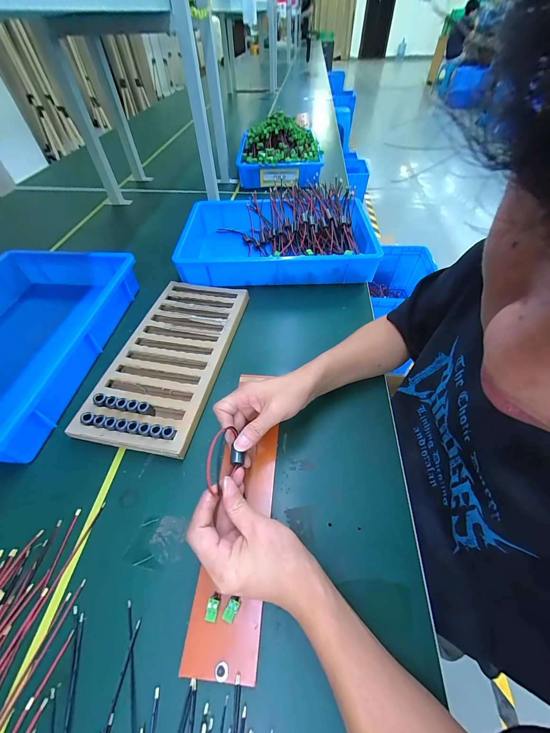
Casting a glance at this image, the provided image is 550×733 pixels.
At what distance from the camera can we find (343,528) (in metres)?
0.339

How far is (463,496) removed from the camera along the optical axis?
272 mm

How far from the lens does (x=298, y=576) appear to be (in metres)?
0.251

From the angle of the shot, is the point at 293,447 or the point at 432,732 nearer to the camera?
the point at 432,732

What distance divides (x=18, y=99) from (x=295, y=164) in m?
1.968

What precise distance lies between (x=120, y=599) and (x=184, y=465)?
0.148 metres

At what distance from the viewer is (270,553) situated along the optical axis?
251 mm

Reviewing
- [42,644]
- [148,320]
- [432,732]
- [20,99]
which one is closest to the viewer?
[432,732]

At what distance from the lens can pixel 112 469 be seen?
1.256ft

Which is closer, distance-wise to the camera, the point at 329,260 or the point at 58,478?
the point at 58,478

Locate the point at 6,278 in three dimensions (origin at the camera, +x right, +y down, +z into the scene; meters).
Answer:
(-0.555, -0.182, 0.572)

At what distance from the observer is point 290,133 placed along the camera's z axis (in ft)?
3.110

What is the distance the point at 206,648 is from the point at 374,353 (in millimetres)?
391

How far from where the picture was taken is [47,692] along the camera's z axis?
0.257 metres

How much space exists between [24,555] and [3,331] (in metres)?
0.456

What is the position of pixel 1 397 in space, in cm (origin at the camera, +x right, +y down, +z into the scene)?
(-47.5, 5.3, 48.1)

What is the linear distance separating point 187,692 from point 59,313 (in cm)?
65.3

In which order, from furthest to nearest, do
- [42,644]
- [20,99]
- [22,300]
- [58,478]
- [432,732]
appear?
[20,99]
[22,300]
[58,478]
[42,644]
[432,732]

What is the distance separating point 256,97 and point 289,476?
7.701 feet

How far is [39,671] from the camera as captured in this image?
266mm

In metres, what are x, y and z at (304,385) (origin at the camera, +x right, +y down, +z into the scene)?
(0.039, 0.025, 0.364)

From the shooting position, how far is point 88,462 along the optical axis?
15.37 inches
